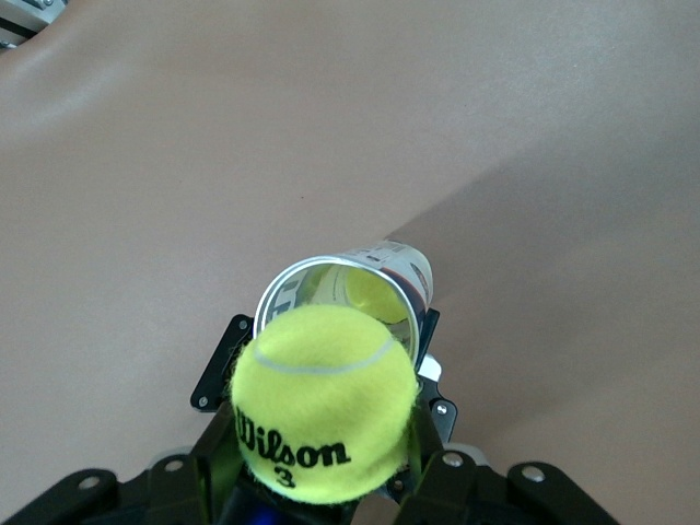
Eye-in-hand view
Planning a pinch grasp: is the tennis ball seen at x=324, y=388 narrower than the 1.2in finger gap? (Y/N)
N
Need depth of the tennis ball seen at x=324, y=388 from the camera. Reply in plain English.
Somewhere near 4.9in.
